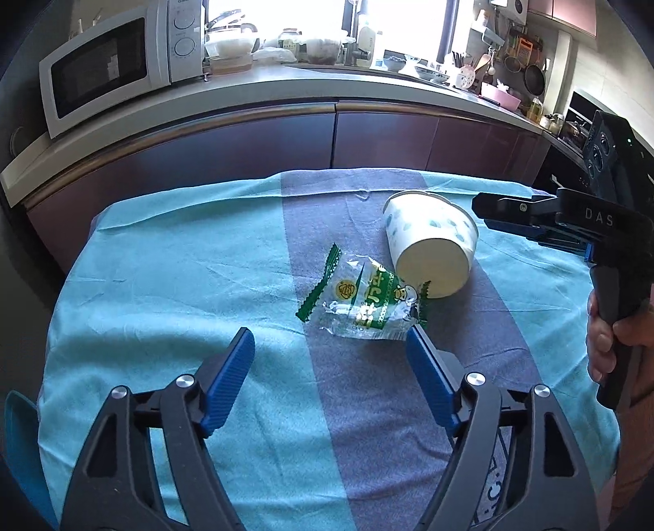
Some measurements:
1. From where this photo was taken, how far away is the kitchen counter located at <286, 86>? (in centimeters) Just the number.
37.1
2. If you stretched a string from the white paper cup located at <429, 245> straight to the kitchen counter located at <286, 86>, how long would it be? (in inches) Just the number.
16.0
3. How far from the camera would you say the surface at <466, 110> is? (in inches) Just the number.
23.3
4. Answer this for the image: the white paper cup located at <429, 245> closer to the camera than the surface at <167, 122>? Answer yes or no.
yes
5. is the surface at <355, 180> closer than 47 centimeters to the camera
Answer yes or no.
yes
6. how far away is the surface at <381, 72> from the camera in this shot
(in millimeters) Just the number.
831
